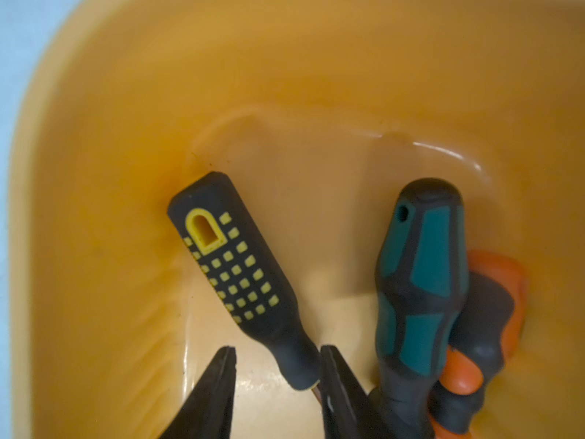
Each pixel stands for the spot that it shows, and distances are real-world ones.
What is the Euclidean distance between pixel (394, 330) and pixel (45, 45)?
188 millimeters
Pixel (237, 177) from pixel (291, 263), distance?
44 millimeters
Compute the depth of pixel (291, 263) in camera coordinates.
114 millimeters
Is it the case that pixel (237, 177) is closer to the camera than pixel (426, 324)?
No
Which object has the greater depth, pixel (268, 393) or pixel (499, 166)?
Pixel (268, 393)
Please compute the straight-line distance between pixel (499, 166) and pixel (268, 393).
139 millimeters
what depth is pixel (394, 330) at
91 millimeters
